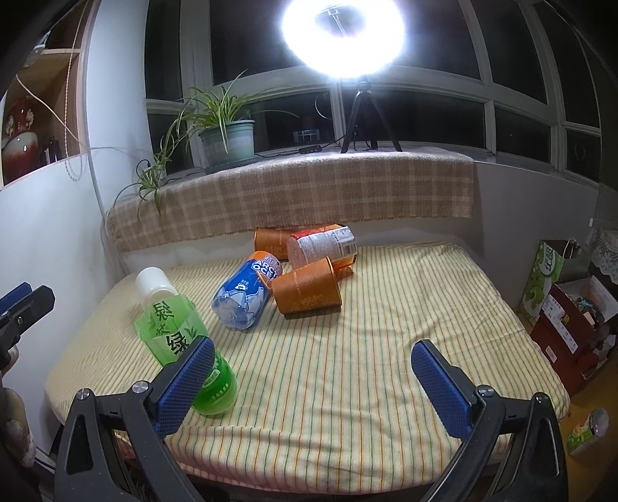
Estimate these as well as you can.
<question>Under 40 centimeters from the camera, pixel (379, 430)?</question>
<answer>yep</answer>
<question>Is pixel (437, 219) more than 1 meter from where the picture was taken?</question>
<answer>nope</answer>
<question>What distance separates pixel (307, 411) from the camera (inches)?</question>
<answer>8.1 inches</answer>
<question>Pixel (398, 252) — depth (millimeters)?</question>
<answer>443 millimeters</answer>
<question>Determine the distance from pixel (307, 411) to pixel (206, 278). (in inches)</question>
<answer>14.2 inches</answer>
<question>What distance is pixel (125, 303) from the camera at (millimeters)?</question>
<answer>410 millimeters</answer>
